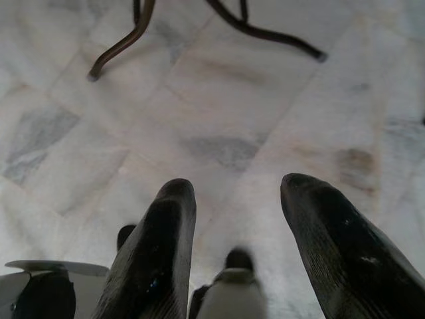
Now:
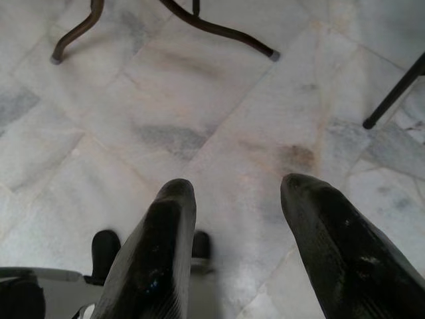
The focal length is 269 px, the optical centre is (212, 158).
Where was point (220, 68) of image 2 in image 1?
[265, 73]
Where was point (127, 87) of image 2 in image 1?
[169, 100]
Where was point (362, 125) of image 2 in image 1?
[422, 122]
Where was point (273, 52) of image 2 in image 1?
[319, 53]
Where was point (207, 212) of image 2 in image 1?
[267, 225]
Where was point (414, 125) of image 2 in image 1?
out of view
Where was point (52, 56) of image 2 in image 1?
[89, 74]
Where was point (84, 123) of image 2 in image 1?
[128, 140]
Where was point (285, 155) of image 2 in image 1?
[343, 160]
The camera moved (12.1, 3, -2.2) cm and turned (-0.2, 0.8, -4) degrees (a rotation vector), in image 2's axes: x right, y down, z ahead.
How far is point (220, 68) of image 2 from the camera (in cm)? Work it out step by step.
Same point in image 1: (265, 73)
Lens distortion: small
Corrected for the turn = (265, 73) rotated by (0.2, -0.8, 4) degrees = (267, 76)
Shift in x = 267 − 220 = 47 px
Pixels from centre = 267 − 212 = 55 px
Depth = (focal length × move right − pixels from centre × move ahead) / shift = (269 × 12.1 − 55 × (-2.2)) / 47 = (3254.9 − (-121)) / 47 = 3375.9 / 47 = 71.8 cm
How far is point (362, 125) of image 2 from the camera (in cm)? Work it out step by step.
Same point in image 1: (422, 122)
Lens distortion: small
Corrected for the turn = (422, 122) rotated by (0.2, -0.8, 4) degrees = (418, 136)
Shift in x = 418 − 362 = 56 px
Pixels from centre = 418 − 212 = 206 px
Depth = (focal length × move right − pixels from centre × move ahead) / shift = (269 × 12.1 − 206 × (-2.2)) / 56 = (3254.9 − (-453.2)) / 56 = 3708.1 / 56 = 66.2 cm
